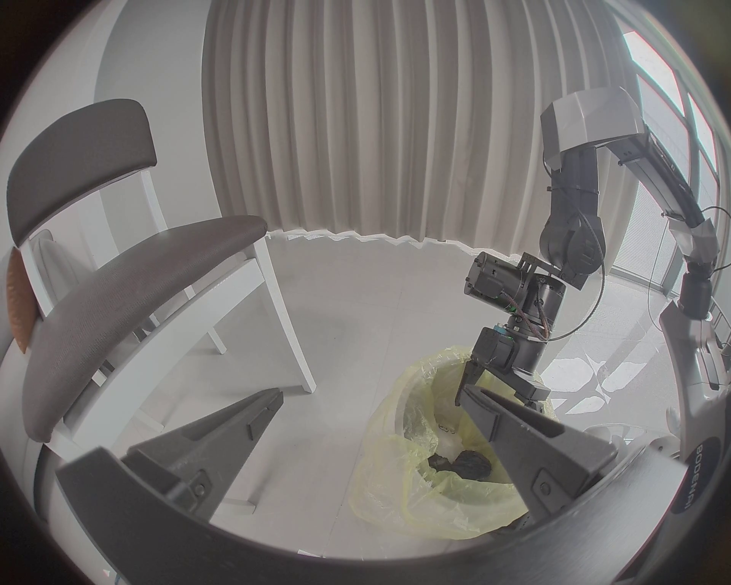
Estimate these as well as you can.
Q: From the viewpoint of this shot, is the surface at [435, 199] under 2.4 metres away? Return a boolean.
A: True
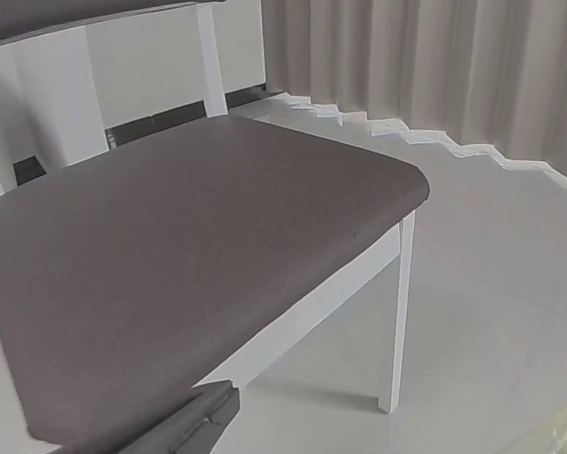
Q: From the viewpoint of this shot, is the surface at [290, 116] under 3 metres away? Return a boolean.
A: True
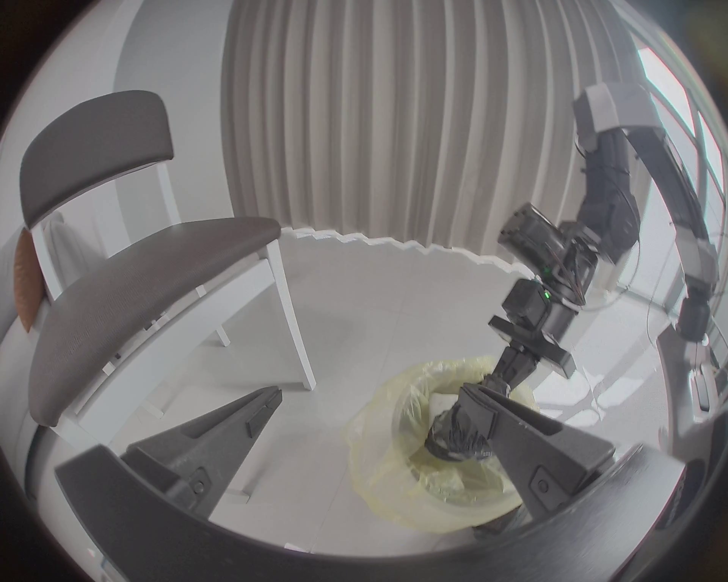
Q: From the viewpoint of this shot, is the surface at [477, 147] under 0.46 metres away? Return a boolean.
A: False
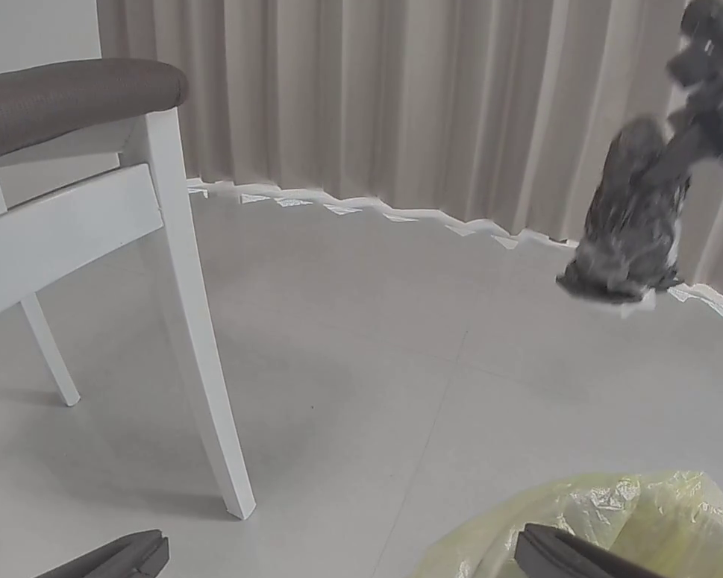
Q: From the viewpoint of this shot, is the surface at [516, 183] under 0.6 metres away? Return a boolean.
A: False
